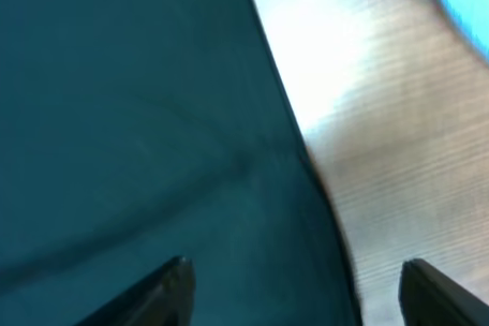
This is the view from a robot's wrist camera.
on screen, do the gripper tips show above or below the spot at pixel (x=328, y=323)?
Above

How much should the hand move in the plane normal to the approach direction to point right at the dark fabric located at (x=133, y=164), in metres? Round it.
Left 0.11 metres and down 0.03 metres

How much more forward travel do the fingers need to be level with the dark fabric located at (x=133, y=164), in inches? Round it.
Approx. 5 inches

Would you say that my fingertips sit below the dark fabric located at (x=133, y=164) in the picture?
Yes

